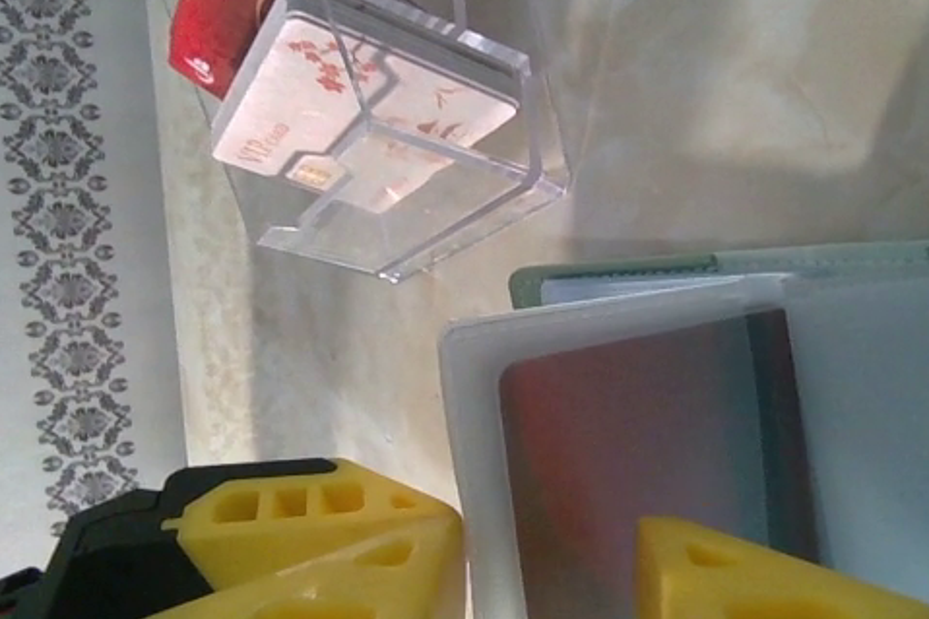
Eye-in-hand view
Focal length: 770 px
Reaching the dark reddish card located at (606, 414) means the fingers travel 0.7 cm to the right, 1.2 cm up and 1.2 cm forward.
